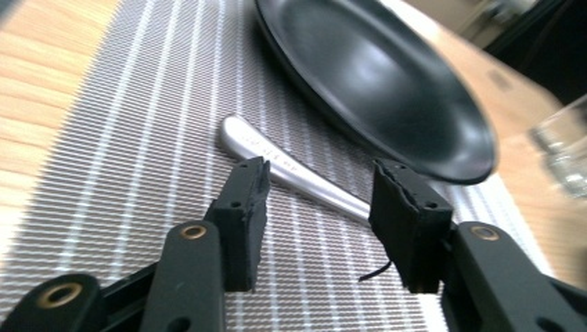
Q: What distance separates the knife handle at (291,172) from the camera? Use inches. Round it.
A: 5
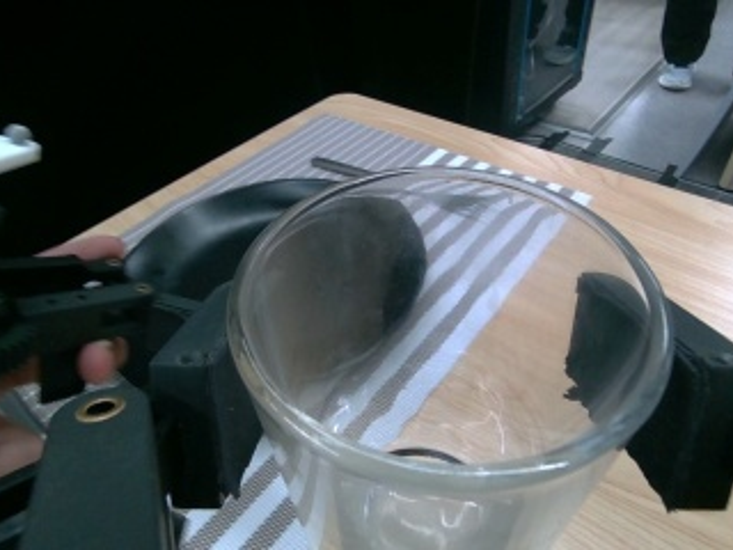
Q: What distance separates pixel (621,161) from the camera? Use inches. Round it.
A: 62
